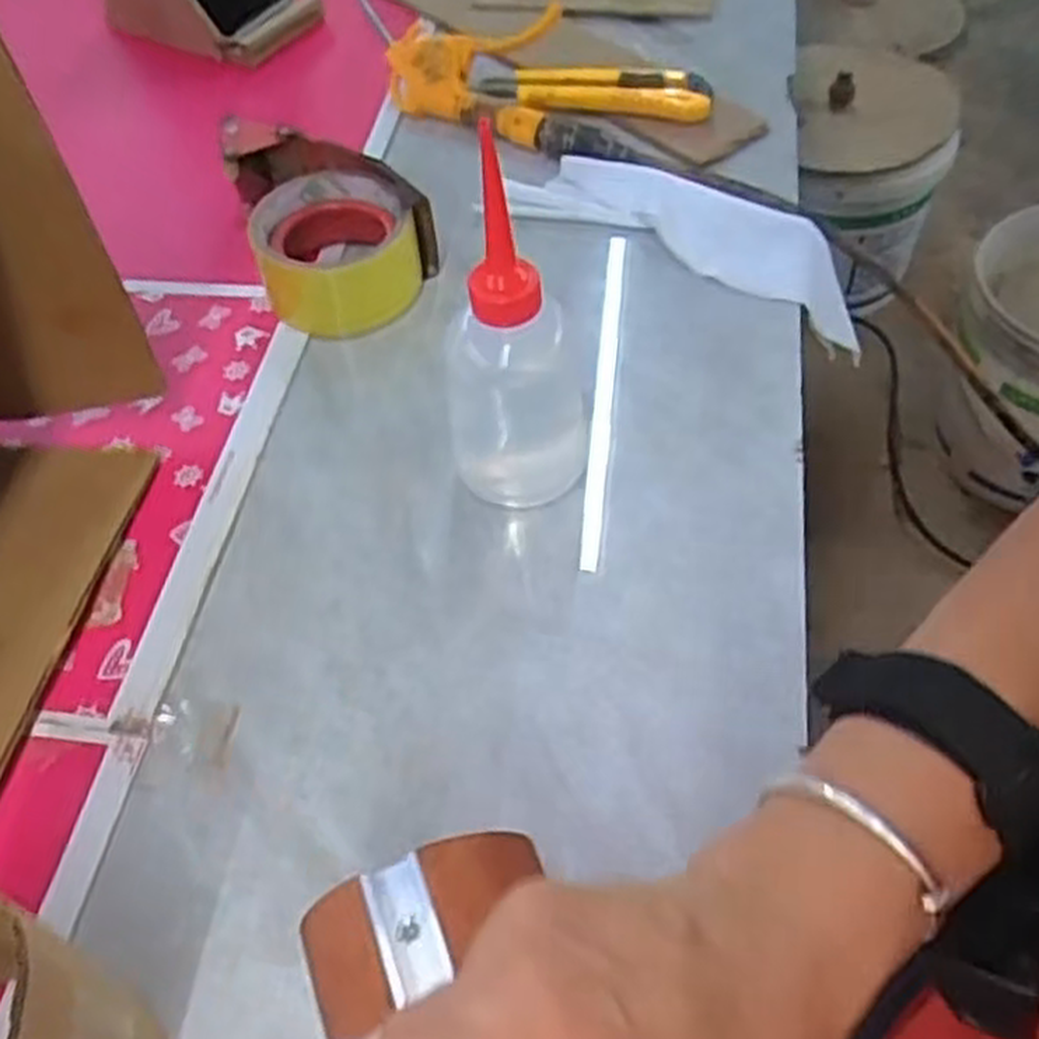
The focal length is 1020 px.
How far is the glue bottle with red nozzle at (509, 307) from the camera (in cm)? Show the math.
Edge pixels: (480, 119), (529, 508)
Physical span ≈ 17.2 cm
Span in the image = sqrt((529 - 480)^2 + (508 - 119)^2) = 392 px
Depth = focal length * physical span / span in the image = 1020 * 17.2 / 392 = 44.8 cm
